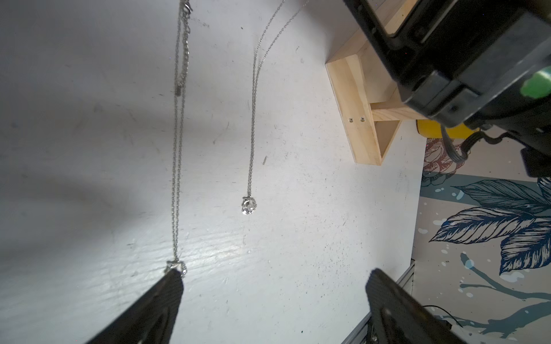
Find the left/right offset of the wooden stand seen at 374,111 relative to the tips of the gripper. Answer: 12.2 cm to the right to line up with the wooden stand seen at 374,111.
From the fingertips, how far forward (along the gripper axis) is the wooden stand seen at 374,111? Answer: 17.8 cm from the fingertips.
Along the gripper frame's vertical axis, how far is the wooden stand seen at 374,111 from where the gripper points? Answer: In the gripper's frame, the vertical correction needed to align with the wooden stand seen at 374,111 is 3.9 cm up.
